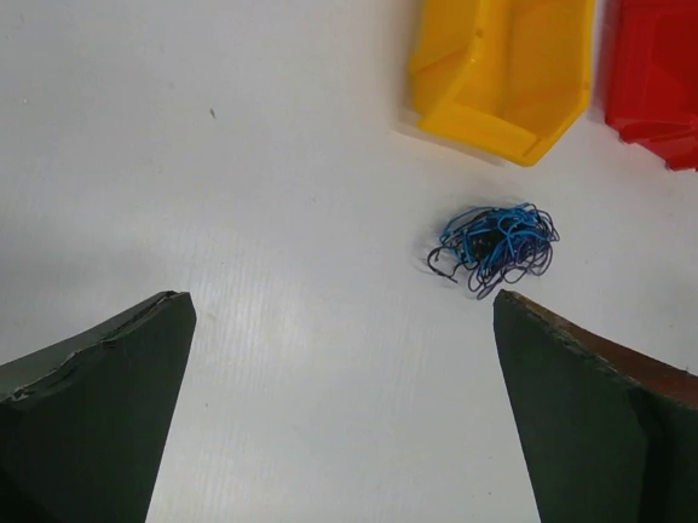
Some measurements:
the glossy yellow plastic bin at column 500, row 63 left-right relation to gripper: Right.
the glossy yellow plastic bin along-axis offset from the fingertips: 33.2 centimetres.
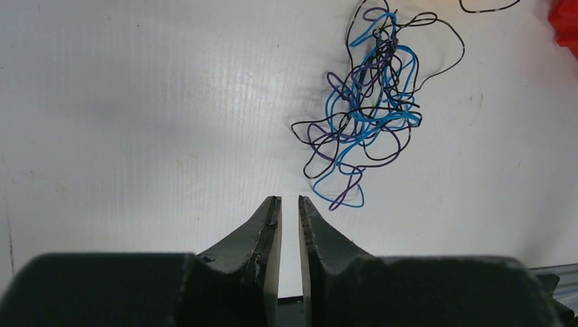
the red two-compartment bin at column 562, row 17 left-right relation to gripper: Right.
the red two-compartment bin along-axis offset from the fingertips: 21.9 centimetres.
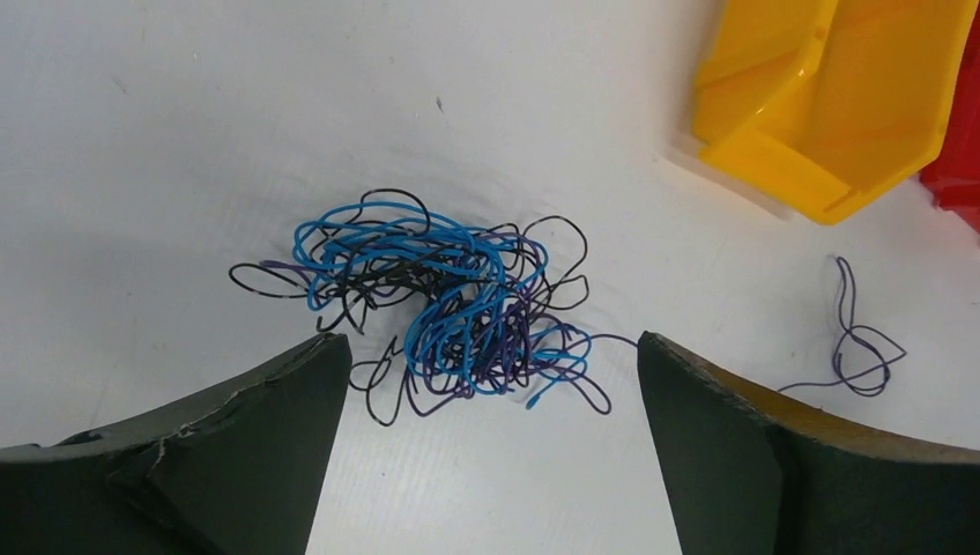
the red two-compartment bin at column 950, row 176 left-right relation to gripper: Right.
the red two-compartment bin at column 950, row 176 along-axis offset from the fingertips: 22.1 centimetres.
